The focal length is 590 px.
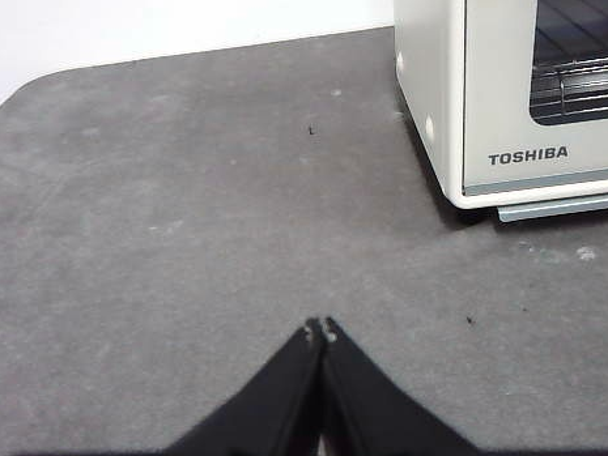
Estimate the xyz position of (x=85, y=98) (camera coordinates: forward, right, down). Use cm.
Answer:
(65.1, -23.7, -14.1)

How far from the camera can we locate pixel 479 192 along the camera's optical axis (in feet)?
1.067

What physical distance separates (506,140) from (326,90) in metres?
0.290

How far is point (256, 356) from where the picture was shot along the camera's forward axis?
29.4cm

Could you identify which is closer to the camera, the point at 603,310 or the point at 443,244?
the point at 603,310

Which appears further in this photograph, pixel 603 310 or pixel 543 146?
pixel 543 146

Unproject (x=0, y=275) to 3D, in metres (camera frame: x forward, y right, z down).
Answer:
(0.386, -0.193, 0.030)

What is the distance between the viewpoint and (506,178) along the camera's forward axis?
0.321m

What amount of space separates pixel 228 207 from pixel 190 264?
0.214ft

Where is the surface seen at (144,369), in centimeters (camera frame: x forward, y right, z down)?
(29.8, -7.9, 7.0)

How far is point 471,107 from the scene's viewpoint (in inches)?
11.70

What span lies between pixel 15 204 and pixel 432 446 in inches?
17.95

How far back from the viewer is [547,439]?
235mm

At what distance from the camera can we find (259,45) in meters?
0.722

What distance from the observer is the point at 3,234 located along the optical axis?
1.403 feet

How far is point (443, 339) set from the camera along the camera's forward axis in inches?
11.27

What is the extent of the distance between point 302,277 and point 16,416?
157mm

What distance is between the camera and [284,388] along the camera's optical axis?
96mm

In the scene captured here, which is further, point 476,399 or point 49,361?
point 49,361

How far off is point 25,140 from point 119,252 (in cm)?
25.4

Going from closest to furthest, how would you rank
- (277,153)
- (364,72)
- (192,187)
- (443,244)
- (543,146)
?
(543,146)
(443,244)
(192,187)
(277,153)
(364,72)

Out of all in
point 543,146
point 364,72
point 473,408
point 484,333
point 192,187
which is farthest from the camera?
point 364,72

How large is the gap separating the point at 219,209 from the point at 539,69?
226 mm
